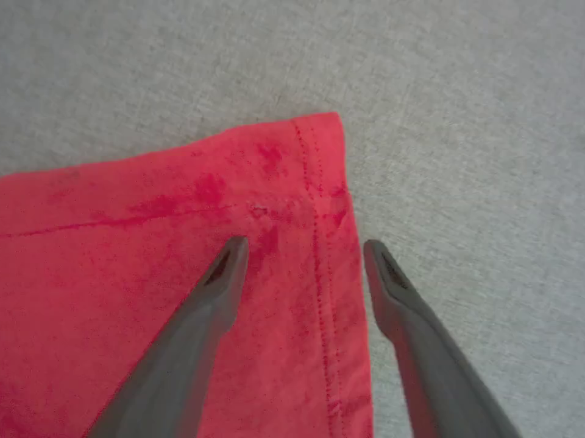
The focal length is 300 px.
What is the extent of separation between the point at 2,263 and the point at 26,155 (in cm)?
3.6

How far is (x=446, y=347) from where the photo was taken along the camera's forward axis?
0.212 feet

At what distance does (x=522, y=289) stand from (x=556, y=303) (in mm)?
20

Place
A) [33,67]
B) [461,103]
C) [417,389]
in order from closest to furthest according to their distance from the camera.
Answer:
1. [417,389]
2. [33,67]
3. [461,103]

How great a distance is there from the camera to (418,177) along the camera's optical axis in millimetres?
117

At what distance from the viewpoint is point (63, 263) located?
0.320 feet

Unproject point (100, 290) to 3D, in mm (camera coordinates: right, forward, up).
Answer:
(-64, 100, -24)

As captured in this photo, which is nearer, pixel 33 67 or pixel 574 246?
pixel 33 67

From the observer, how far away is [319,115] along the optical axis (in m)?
0.107

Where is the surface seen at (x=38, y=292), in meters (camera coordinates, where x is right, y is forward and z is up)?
(-0.084, 0.097, -0.024)

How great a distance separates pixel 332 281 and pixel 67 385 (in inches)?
3.83

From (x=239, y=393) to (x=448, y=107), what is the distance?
136 mm

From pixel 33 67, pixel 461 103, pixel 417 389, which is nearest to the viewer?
pixel 417 389

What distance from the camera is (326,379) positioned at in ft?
0.365

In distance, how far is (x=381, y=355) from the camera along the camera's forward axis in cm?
11.7

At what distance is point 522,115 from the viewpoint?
126 millimetres

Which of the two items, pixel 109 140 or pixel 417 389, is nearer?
pixel 417 389

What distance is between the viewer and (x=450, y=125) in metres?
0.120

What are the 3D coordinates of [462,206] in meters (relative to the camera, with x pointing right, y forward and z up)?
(0.069, 0.121, 0.005)

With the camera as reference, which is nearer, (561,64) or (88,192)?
(88,192)

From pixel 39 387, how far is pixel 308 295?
9.6 centimetres

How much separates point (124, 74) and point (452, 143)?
125 millimetres

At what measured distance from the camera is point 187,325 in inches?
2.76
